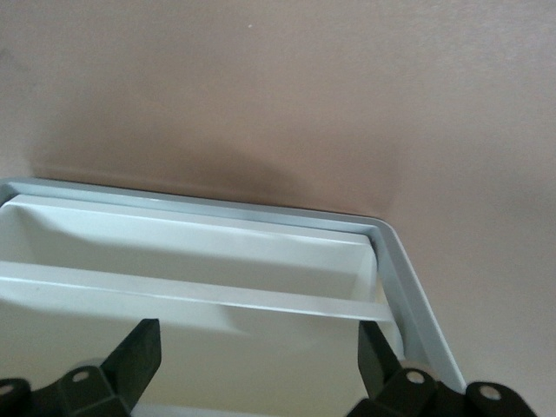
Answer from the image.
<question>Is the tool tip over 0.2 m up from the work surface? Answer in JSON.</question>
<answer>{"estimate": false}</answer>
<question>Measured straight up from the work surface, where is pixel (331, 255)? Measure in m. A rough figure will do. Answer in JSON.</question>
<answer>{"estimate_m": 0.03}</answer>
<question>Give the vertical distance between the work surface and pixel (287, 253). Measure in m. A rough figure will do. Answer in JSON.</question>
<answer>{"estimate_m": 0.03}</answer>
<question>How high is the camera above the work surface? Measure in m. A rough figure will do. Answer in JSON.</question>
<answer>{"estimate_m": 0.21}</answer>
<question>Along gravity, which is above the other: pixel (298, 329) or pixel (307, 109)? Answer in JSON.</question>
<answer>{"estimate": "pixel (298, 329)"}</answer>
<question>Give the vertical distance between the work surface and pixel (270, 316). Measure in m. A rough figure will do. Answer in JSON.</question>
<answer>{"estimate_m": 0.09}</answer>
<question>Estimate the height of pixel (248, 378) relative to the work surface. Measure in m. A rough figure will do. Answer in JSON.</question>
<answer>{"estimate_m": 0.09}</answer>
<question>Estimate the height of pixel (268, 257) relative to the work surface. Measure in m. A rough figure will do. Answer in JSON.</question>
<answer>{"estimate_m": 0.03}</answer>
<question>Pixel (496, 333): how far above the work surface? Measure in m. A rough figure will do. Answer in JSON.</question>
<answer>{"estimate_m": 0.00}</answer>
